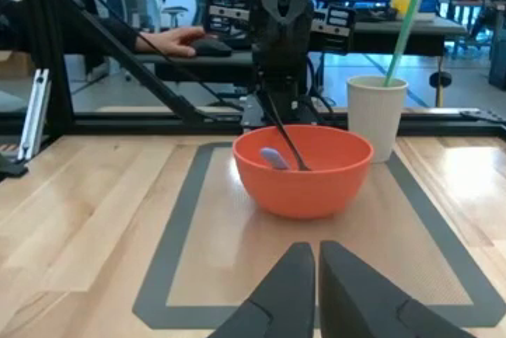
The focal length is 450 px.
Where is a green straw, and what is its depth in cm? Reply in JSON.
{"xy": [404, 44], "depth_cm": 60.3}
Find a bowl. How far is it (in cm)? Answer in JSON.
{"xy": [297, 194], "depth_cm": 43.7}
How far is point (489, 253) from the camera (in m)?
0.430
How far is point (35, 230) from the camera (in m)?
0.464
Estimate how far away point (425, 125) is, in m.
0.755
